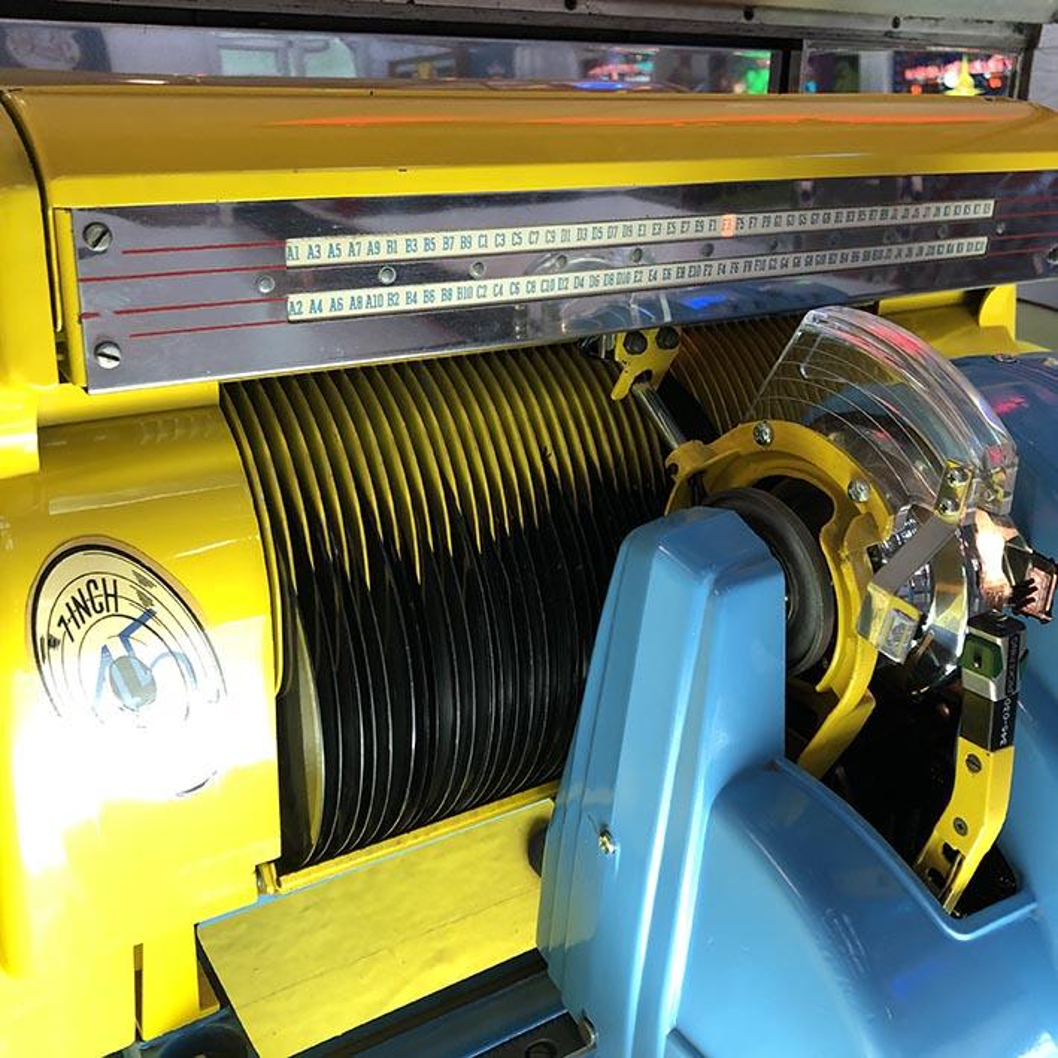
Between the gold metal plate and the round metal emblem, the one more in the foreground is the round metal emblem.
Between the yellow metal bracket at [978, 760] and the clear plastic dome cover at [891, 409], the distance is 12.1 centimetres.
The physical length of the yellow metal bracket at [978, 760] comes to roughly 9.5 centimetres.
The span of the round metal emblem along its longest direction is 8.5 centimetres.
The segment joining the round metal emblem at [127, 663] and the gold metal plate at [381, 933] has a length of 21.1 centimetres.
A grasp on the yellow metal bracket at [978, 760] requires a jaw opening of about 1.8 centimetres.
